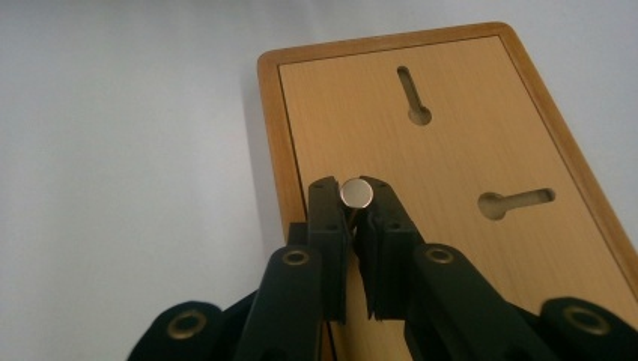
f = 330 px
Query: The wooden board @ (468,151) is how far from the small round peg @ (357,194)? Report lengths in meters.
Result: 0.069 metres
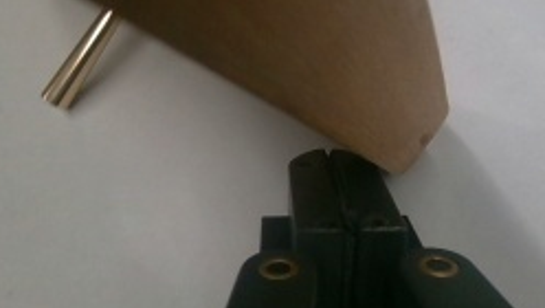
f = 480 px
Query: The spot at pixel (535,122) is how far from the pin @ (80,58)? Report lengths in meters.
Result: 0.128 metres
